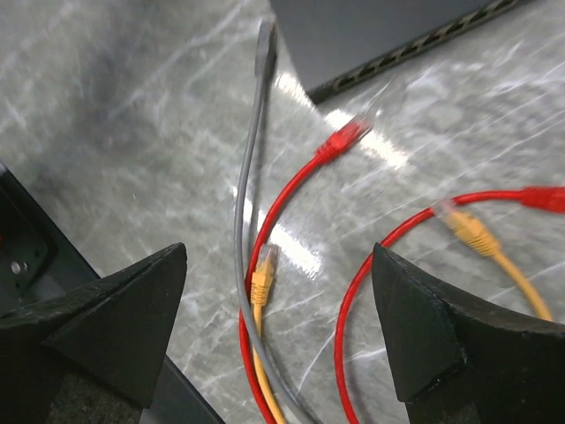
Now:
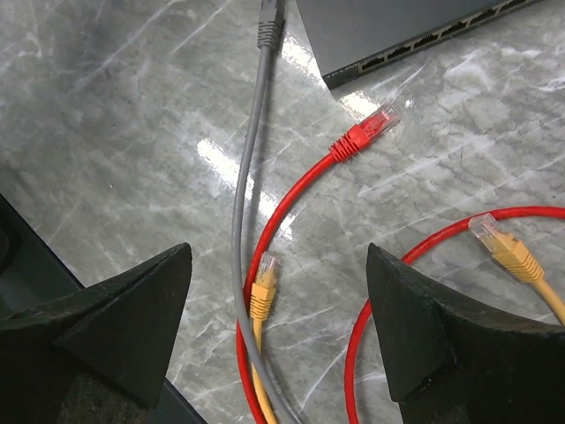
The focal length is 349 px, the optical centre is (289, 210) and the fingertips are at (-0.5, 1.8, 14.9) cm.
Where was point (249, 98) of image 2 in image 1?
[248, 117]
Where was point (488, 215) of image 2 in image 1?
[450, 201]
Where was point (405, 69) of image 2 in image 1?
[375, 85]
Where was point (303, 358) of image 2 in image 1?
[298, 341]
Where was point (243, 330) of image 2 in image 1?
[245, 317]
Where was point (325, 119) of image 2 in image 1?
[311, 130]
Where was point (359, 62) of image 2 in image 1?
[334, 80]
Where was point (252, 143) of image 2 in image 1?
[250, 152]
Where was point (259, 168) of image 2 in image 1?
[258, 174]
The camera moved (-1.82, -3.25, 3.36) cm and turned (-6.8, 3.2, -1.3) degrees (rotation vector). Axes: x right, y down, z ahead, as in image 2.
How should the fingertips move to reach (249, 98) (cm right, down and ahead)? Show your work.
In image 1: (248, 117)
Lens distortion: small
Corrected for the turn = (248, 117) rotated by (6.8, -3.2, 1.3) degrees = (229, 69)
Disparity in y = 69 - 98 = -29 px
Pixels from centre = 69 - 210 = -141 px
Depth = (focal length × move down - pixels from centre × move ahead) / disparity = (349 × (-3.25) - (-141) × 3.36) / (-29) = (-1134.25 - (-473.76)) / (-29) = -660.49 / (-29) = 22.8 cm
Right of the camera = (x - centre x) × depth / focal length = (249 - 289) × 22.8 / 349 = -2.6 cm
Down from the camera = (y - centre y) × depth / focal length = (98 - 210) × 22.8 / 349 = -7.3 cm
Offset = (right, down, depth) - fingertips = (-2.6, -7.3, 22.8) - (-0.5, 1.8, 14.9) = (-2.1, -9.1, 7.9) cm
Would the fingertips close on that exact spot? no
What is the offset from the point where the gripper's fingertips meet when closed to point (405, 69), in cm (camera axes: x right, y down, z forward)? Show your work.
In image 1: (375, 85)
Lens distortion: small
Corrected for the turn = (375, 85) rotated by (6.8, -3.2, 1.3) degrees = (362, 40)
Disparity in x = 362 - 405 = -43 px
Pixels from centre = 362 - 289 = 73 px
Depth = (focal length × move right - pixels from centre × move ahead) / disparity = (349 × (-1.82) - 73 × 3.36) / (-43) = (-635.18 - 245.28) / (-43) = -880.46 / (-43) = 20.5 cm
Right of the camera = (x - centre x) × depth / focal length = (405 - 289) × 20.5 / 349 = 6.8 cm
Down from the camera = (y - centre y) × depth / focal length = (69 - 210) × 20.5 / 349 = -8.3 cm
Offset = (right, down, depth) - fingertips = (6.8, -8.3, 20.5) - (-0.5, 1.8, 14.9) = (7.3, -10.1, 5.6) cm
Would the fingertips close on that exact spot? no
